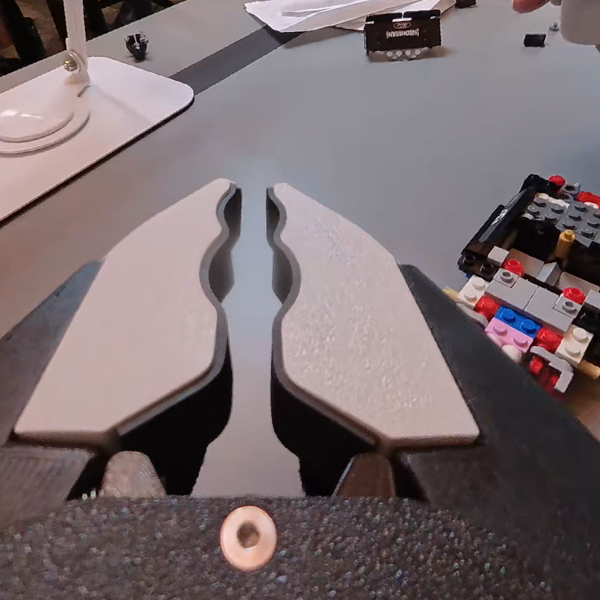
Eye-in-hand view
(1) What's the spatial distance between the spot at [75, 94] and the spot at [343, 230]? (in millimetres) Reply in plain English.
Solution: 360 millimetres
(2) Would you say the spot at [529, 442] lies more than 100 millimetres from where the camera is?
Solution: No
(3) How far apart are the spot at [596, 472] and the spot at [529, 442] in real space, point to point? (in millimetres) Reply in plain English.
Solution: Approximately 8 millimetres.
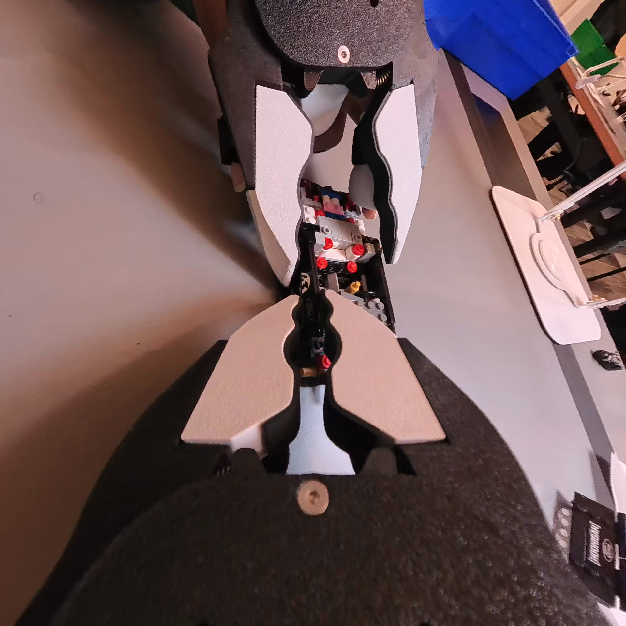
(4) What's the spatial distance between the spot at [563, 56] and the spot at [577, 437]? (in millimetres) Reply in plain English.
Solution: 654 millimetres
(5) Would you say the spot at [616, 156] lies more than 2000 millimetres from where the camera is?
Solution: No
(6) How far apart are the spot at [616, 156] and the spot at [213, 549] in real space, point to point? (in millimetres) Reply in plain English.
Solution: Approximately 1851 millimetres.
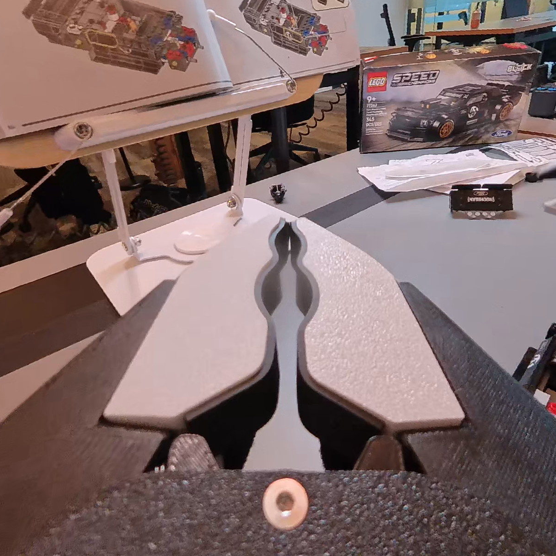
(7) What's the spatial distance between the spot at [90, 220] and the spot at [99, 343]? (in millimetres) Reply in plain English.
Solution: 2218 millimetres
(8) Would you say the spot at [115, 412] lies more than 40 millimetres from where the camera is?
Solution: Yes
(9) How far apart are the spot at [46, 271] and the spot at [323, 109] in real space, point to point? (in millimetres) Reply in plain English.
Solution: Approximately 3977 millimetres.
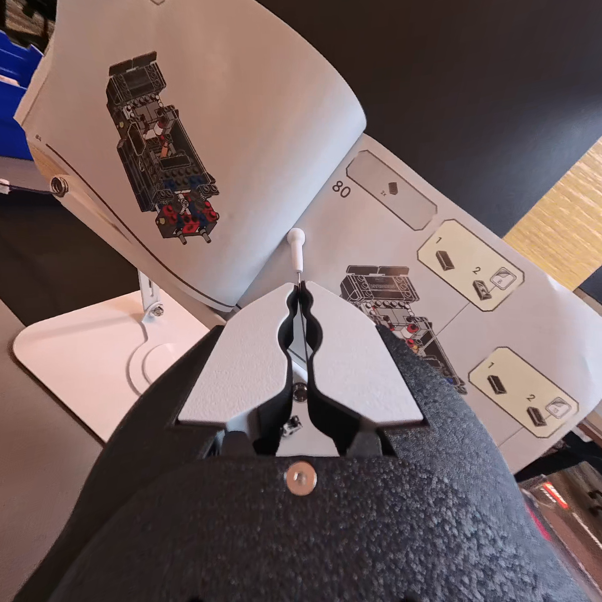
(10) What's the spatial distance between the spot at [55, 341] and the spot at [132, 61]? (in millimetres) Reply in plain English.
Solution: 235 millimetres
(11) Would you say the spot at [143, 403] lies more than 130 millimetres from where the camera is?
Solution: No
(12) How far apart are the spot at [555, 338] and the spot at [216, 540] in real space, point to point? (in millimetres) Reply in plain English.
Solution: Approximately 174 millimetres.
